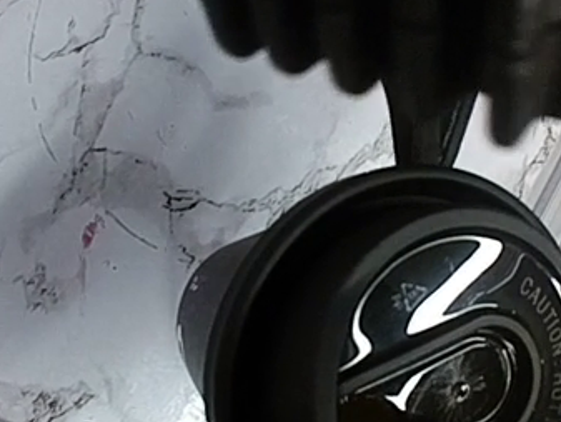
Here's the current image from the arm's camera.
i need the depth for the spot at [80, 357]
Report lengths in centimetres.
18.8 centimetres.
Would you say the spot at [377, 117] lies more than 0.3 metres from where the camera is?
No.
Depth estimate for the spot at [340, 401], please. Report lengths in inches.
3.6 inches.
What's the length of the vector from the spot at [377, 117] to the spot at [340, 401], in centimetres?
16.8 centimetres.
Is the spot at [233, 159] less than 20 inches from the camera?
Yes.
